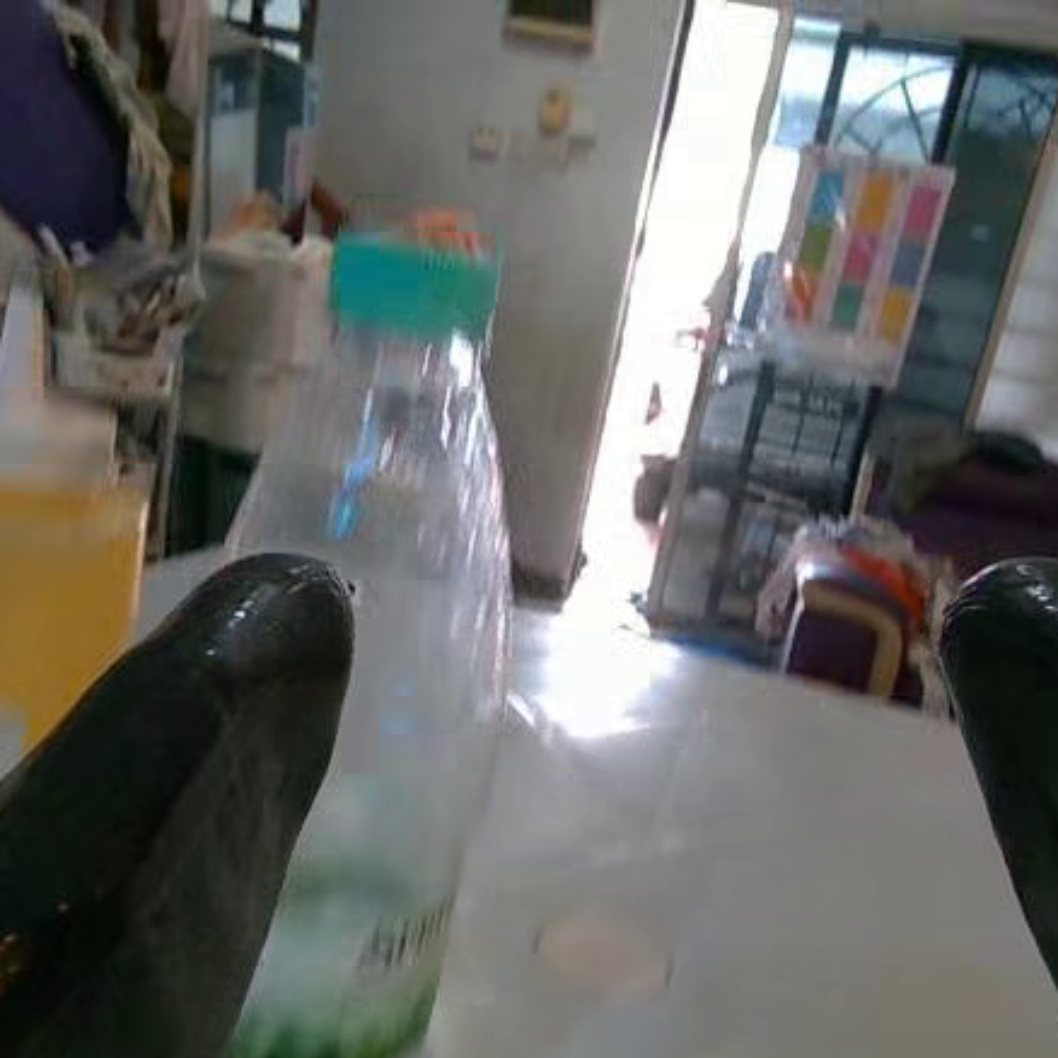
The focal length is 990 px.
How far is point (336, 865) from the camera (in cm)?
18.6
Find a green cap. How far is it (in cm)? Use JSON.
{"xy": [392, 283], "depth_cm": 18.4}
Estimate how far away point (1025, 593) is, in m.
0.091
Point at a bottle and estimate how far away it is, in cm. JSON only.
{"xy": [375, 481], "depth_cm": 18.3}
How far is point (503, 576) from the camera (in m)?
0.211
